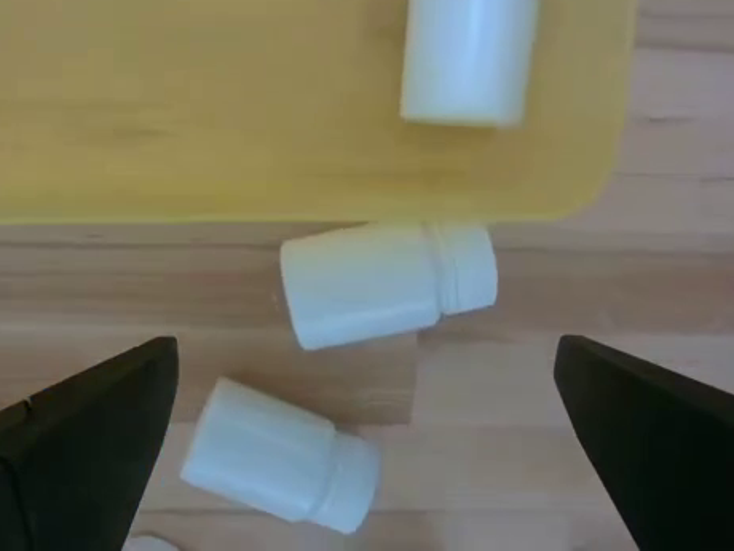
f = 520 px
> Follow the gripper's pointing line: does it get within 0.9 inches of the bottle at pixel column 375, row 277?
Yes.
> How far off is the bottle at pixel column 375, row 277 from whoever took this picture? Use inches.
7
